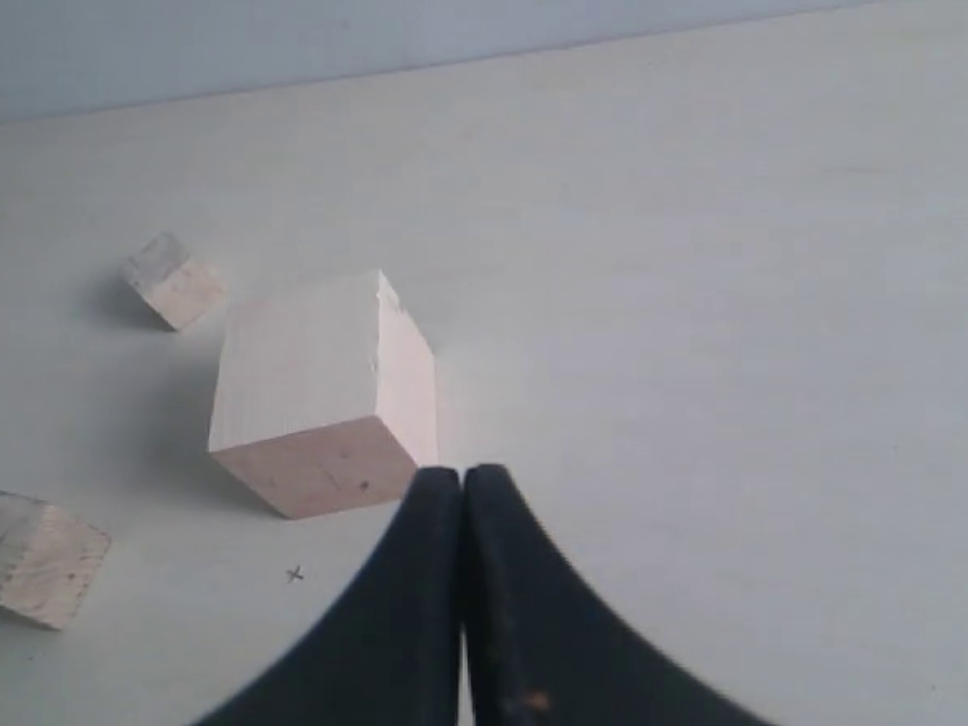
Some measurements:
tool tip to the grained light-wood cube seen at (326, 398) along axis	0.205m
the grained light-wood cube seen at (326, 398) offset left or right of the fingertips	left: 0.052m
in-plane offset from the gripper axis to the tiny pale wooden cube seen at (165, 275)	left: 0.172m and down: 0.083m
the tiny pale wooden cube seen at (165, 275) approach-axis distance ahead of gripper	0.370m
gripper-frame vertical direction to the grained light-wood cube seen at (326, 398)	down
